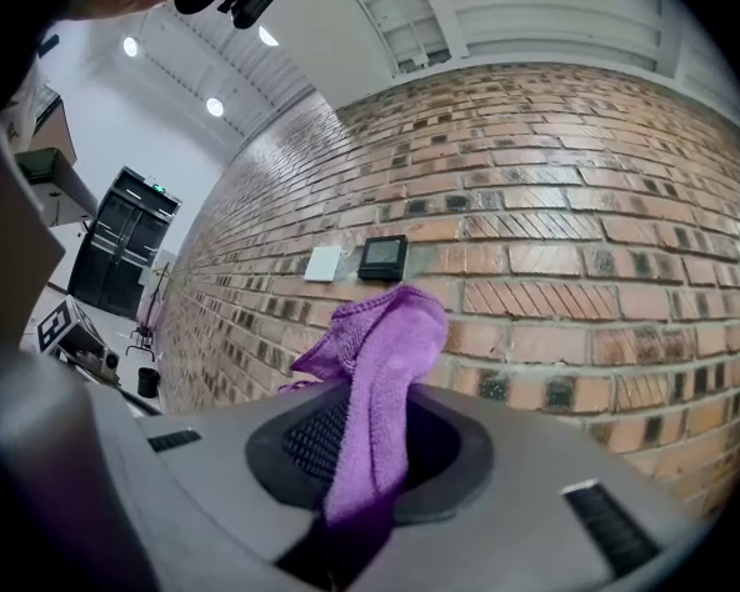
- which one is more distant the cloth @ column 378, row 369 or point column 375, row 116
- point column 375, row 116
- Looking from the camera, how much further away is point column 214, row 361 than point column 241, row 379? (in millimeters) Roughly is fine.
- 134 millimeters
- From this vantage point, how far off is point column 350, row 446? (in millimeters) Roughly is fine.
- 76 millimeters
- Give me the range from the camera to the panel @ column 383, row 256. (in millimeters) Roughly is fine.
- 345 millimeters
- Point column 219, row 214 or point column 223, row 270, which one's closer?
- point column 223, row 270
- Give the depth of point column 396, row 172 relative to the camera. (in millimeters) Roughly is fine.
- 418 millimeters
- how far is it the cloth @ column 378, row 369 to the panel @ column 383, row 256
(in millimeters) Roughly is fine.
- 274 millimeters
